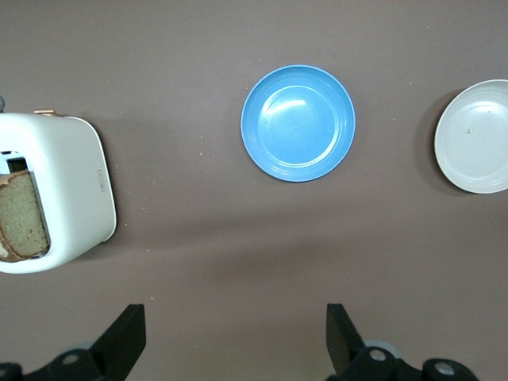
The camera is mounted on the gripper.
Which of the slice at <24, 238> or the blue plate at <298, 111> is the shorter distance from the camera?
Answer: The slice.
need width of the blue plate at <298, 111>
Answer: About 19.9 cm.
